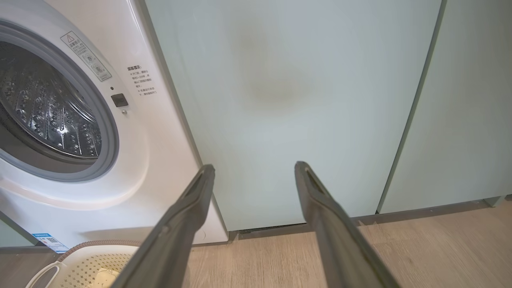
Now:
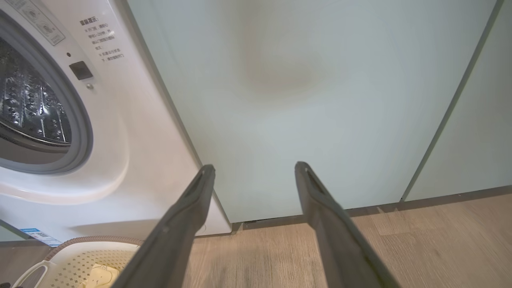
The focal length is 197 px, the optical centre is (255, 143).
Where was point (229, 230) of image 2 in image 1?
[226, 239]
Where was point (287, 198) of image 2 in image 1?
[281, 206]
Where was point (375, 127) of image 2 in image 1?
[346, 148]
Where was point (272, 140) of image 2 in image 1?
[265, 157]
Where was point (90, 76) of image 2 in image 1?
[126, 104]
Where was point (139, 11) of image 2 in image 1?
[171, 63]
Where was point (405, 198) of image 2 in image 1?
[380, 210]
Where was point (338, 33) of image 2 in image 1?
[312, 81]
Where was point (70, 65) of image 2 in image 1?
[111, 96]
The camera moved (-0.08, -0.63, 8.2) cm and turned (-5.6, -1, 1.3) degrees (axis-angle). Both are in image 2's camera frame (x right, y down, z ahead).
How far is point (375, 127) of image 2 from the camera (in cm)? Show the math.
In image 1: (346, 148)
Lens distortion: small
Without the rotation = (346, 148) rotated by (5.6, 1, -1.3) degrees = (350, 127)
Disparity in x = 350 - 375 = -25 px
Pixels from centre = 350 - 255 = 95 px
Depth = (focal length · move right - pixels from centre · move ahead) / disparity = (197 · (-0.08) - 95 · 8.2) / (-25) = (-15.76 - 779) / (-25) = -794.76 / (-25) = 31.8 cm
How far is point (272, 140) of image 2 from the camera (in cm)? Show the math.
In image 1: (265, 157)
Lens distortion: small
Without the rotation = (265, 157) rotated by (5.6, 1, -1.3) degrees = (269, 137)
Disparity in x = 269 - 272 = -3 px, too small to triangulate
Depth ≈ 32.3 cm
